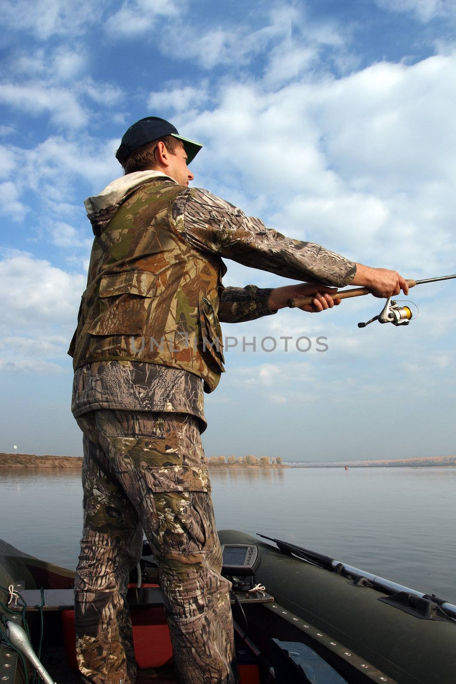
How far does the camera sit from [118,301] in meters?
2.04

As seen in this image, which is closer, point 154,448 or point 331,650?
point 154,448

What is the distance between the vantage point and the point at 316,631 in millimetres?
2668

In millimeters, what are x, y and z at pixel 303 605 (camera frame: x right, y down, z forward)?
(451, 1567, 3020)

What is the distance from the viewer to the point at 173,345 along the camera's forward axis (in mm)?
2008

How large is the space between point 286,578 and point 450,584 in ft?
15.9

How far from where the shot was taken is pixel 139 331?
1979mm

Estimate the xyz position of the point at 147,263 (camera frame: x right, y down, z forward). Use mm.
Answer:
(-326, -318, 2057)

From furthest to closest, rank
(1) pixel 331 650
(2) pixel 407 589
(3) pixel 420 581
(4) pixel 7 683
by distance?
1. (3) pixel 420 581
2. (2) pixel 407 589
3. (1) pixel 331 650
4. (4) pixel 7 683

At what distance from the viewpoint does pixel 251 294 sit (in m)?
2.92

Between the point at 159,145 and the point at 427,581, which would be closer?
the point at 159,145

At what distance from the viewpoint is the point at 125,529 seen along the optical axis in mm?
2176

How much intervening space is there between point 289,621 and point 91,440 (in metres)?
1.57

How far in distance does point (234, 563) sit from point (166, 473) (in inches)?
70.5

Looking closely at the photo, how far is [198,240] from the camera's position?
6.92ft

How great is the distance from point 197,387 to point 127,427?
0.32 meters

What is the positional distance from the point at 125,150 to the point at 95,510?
1728 mm

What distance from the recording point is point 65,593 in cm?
294

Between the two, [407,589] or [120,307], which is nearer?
[120,307]

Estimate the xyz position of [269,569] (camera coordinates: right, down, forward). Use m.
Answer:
(0.30, 1.64, 3.65)

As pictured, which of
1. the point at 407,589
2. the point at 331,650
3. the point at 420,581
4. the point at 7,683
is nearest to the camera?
the point at 7,683

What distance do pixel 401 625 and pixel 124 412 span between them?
1700 millimetres

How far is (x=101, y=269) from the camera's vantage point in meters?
2.21
